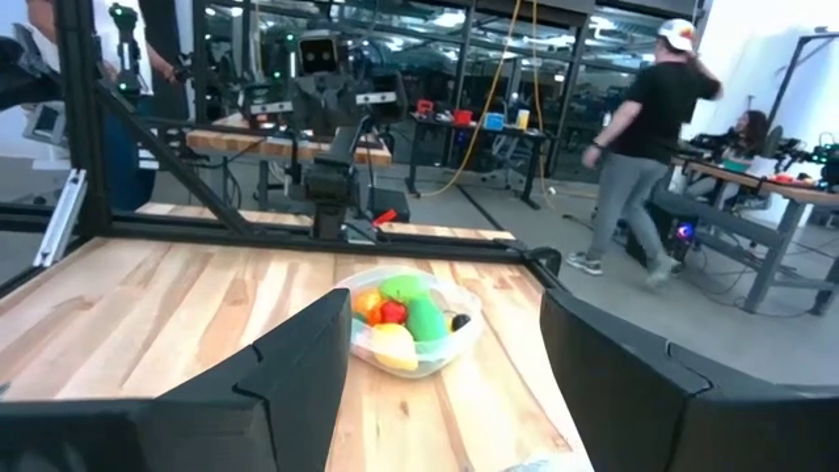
narrower than 7.2 cm, the small green toy melon at (426, 325)?
=> Yes.
